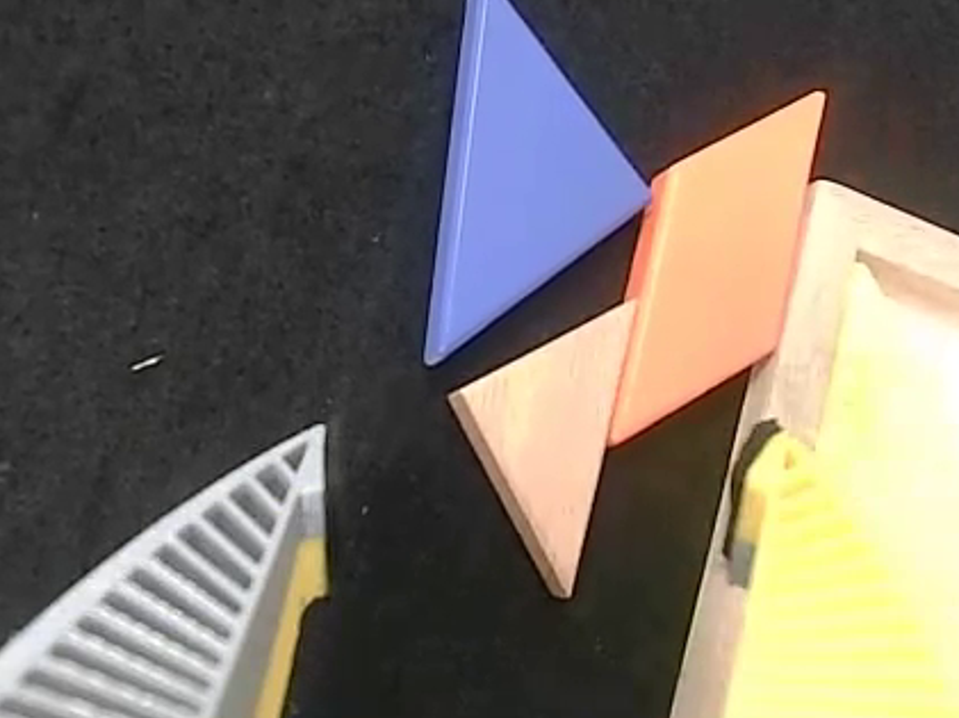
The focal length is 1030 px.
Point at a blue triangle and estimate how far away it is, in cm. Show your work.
Location: (538, 178)
Endpoints: (448, 167), (647, 191)
Apparent size = sqrt((647 - 448)^2 + (191 - 167)^2) = 200 px
True size: about 3.4 cm
Distance from the camera = focal length * true size / apparent size = 1030 * 3.4 / 200 = 17.5 cm
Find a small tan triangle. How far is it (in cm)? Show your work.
Location: (538, 415)
Endpoints: (459, 418), (603, 450)
Apparent size = sqrt((603 - 459)^2 + (450 - 418)^2) = 148 px
True size: about 2.3 cm
Distance from the camera = focal length * true size / apparent size = 1030 * 2.3 / 148 = 16.0 cm
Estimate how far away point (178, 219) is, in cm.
16.0
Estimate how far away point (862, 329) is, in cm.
15.9
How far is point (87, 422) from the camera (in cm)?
15.1
